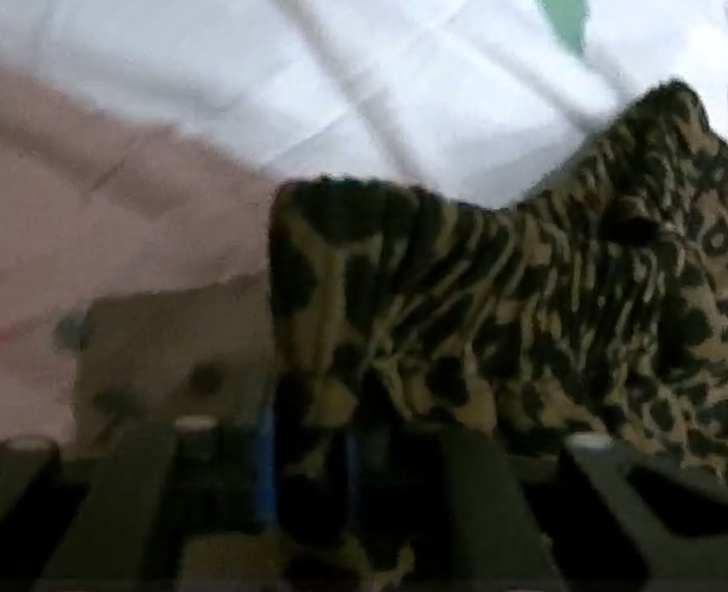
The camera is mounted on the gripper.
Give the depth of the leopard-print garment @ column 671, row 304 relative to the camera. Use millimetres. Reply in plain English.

By my estimate, the leopard-print garment @ column 671, row 304 is 257 mm from the camera.

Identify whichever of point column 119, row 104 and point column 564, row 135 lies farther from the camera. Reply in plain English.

Between point column 119, row 104 and point column 564, row 135, the more distant from the lens is point column 564, row 135.

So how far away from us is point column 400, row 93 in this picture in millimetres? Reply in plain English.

The range from the camera to point column 400, row 93 is 255 mm.

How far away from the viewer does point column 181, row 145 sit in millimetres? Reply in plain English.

Seen from the camera, point column 181, row 145 lies at a depth of 214 mm.

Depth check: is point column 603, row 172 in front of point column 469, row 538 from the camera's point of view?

nope

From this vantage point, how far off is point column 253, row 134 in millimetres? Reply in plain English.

In this image, the depth of point column 253, row 134 is roughly 226 mm.

